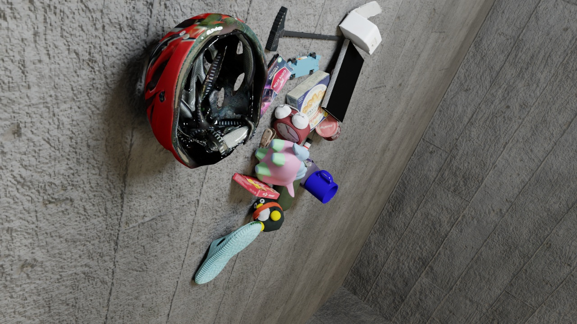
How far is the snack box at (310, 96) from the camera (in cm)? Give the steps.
Endpoints: (292, 107), (329, 74)
Actual size ≈ 13.9 cm
Apparent size = √((329 − 292)² + (107 − 74)²) = 50 px
Focal length ≈ 410 px
Distance = focal length × actual size / apparent size = 410 × 13.9 / 50 = 114.0 cm
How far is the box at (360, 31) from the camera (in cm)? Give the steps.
Endpoints: (370, 2), (370, 54)
Actual size ≈ 14.4 cm
Apparent size = 54 − 2 = 52 px
Distance = focal length × actual size / apparent size = 410 × 14.4 / 52 = 113.5 cm
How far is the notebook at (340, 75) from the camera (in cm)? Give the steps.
Endpoints: (355, 46), (330, 115)
Actual size ≈ 21.5 cm
Apparent size = √((355 − 330)² + (115 − 46)²) = 73 px
Distance = focal length × actual size / apparent size = 410 × 21.5 / 73 = 120.8 cm
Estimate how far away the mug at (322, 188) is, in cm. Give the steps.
Endpoints: (310, 175), (334, 195)
Actual size ≈ 10.7 cm
Apparent size = √((334 − 310)² + (195 − 175)²) = 31 px
Distance = focal length × actual size / apparent size = 410 × 10.7 / 31 = 141.5 cm
